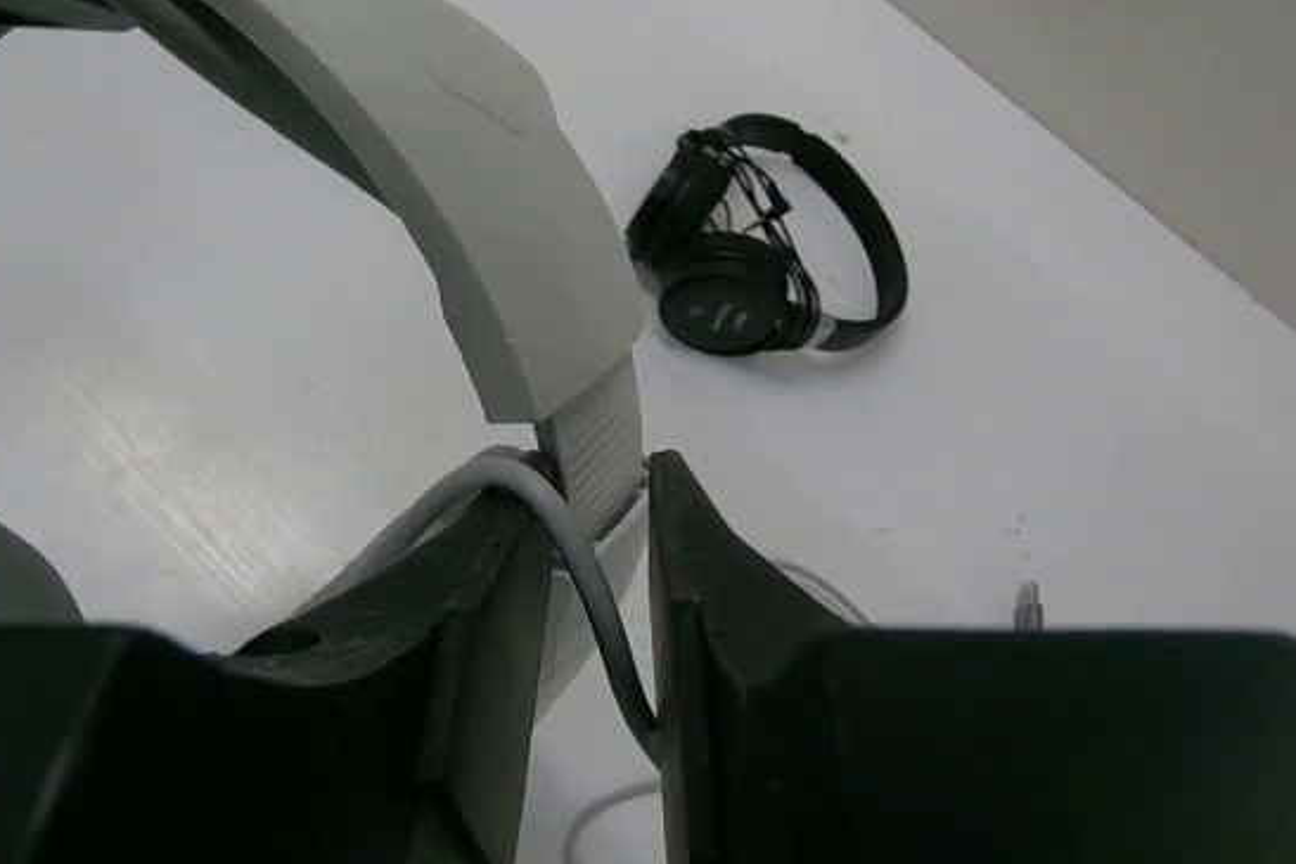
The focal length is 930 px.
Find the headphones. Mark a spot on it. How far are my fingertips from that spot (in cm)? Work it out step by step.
Where the fingertips would meet: pixel (597, 470), depth ≈ 14.9 cm
Headphones: pixel (738, 297), depth ≈ 47.2 cm
Ahead = object depth - fingertip depth = 47.2 - 14.9 = 32.3 cm
Right of the fingertips ≈ 5.8 cm
Down from the fingertips ≈ -4.6 cm
Straight-line distance = √(ahead² + right² + down²) = √(32.3² + 5.8² + (-4.6)²) = 33.1 cm
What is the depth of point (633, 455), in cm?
16.3
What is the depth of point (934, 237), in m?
0.596
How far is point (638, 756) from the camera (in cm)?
40.8
